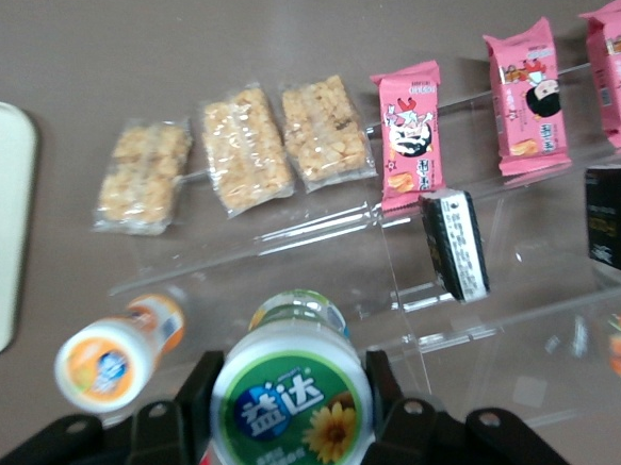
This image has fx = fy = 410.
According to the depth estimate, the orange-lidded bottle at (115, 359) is 0.26 m from the camera.
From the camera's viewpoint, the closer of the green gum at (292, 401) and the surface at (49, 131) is the green gum at (292, 401).
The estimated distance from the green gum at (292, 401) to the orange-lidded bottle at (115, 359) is 0.18 m.
